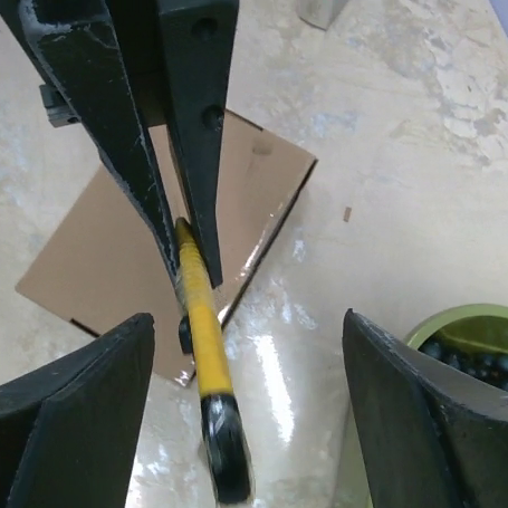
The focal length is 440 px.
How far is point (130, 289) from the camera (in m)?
0.404
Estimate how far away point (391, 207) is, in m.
0.504
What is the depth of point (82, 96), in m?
0.126
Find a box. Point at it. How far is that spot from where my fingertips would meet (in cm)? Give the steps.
Where the fingertips would meet: at (246, 322), depth ≈ 14.9 cm
Box: at (310, 13), depth ≈ 54.3 cm
Forward = object depth - fingertip depth = 54.3 - 14.9 = 39.4 cm
Right of the fingertips ≈ 7.6 cm
Down from the fingertips ≈ -33.6 cm
Straight-line distance = √(forward² + right² + down²) = √(39.4² + 7.6² + (-33.6)²) = 52.3 cm
